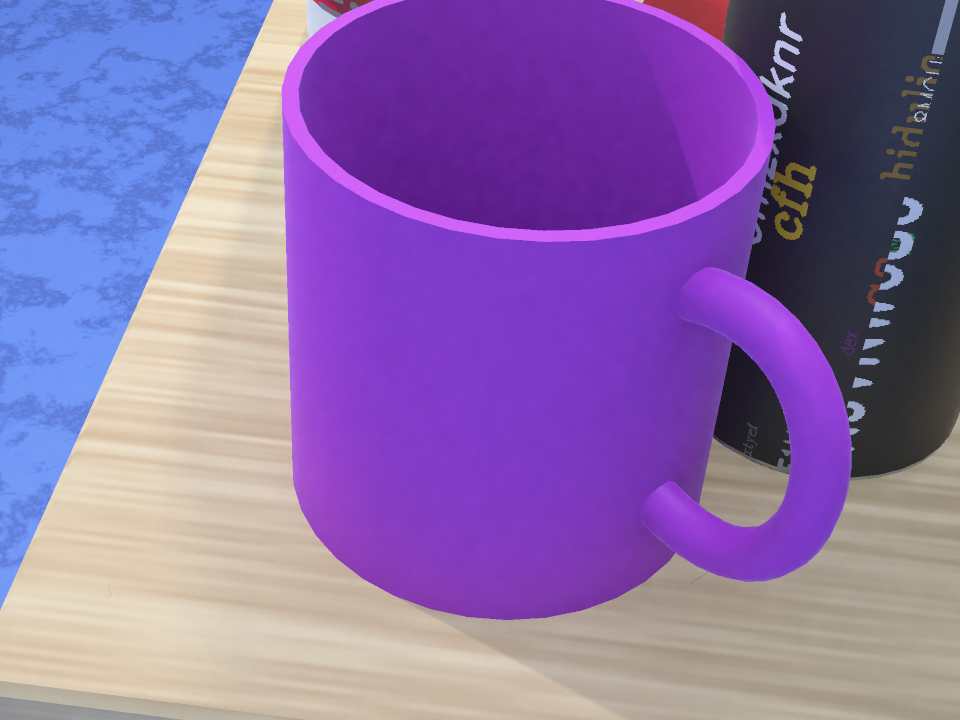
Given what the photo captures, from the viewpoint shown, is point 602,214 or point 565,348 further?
point 602,214

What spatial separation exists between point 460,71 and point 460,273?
8.2 centimetres

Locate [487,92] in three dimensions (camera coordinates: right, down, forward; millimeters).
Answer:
(2, -56, 332)

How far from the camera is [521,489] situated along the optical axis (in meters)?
0.288

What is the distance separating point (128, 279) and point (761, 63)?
5.289ft

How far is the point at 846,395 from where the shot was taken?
12.78 inches

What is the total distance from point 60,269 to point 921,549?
1.628 metres

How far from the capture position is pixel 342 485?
1.003 feet

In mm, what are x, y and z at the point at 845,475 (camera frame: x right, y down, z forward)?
(60, 19, 264)

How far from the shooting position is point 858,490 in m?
0.344

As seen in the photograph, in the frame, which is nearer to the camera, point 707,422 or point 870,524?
point 707,422

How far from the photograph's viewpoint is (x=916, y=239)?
299mm

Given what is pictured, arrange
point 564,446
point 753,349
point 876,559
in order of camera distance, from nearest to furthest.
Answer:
point 753,349, point 564,446, point 876,559

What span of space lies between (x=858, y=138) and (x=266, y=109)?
207 millimetres

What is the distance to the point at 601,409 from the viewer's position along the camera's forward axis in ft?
0.914

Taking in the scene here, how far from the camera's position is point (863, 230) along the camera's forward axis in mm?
299

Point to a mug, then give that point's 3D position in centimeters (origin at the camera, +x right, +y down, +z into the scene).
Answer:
(534, 348), at (0.9, -0.2, 26.6)

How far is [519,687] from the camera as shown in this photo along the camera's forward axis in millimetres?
299
